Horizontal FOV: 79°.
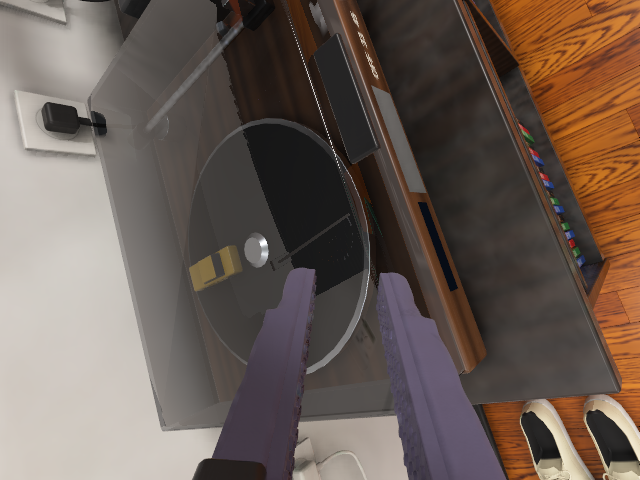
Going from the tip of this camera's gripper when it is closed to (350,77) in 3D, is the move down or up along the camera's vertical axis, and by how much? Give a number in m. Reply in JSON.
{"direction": "up", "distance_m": 0.119}

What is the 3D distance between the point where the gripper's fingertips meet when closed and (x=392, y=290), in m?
0.026

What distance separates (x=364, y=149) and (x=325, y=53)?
69 millimetres

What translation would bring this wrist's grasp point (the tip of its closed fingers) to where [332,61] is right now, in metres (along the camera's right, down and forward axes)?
(-0.004, -0.132, 0.076)

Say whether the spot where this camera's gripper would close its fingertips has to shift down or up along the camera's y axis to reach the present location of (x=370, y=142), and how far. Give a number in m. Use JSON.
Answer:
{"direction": "up", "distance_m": 0.078}

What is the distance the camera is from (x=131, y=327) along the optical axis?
512mm

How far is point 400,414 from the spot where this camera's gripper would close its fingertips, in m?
0.072

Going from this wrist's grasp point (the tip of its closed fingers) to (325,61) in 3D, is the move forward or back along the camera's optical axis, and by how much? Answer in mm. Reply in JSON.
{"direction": "forward", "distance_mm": 79}

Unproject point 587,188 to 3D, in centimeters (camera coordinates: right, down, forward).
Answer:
(59.8, -11.5, 86.7)

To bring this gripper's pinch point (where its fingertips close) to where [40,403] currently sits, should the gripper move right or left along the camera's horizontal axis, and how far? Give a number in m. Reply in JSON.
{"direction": "left", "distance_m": 0.312}

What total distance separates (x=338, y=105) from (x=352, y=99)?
1.1 centimetres

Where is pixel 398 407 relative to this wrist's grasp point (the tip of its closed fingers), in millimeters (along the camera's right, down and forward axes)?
(10, 25, -60)

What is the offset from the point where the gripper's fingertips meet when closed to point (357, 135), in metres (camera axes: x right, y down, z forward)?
(0.011, -0.084, 0.068)

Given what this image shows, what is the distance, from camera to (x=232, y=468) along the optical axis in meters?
0.068

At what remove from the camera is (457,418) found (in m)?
0.085

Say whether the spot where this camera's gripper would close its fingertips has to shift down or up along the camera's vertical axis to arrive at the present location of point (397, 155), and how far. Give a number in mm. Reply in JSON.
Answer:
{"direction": "up", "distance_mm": 84}

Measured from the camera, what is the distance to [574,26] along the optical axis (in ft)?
2.832

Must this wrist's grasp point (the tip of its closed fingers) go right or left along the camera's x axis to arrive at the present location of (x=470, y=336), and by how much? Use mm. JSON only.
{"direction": "right", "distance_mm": 97}

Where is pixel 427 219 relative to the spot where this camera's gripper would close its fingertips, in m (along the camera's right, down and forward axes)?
(0.070, -0.036, 0.126)
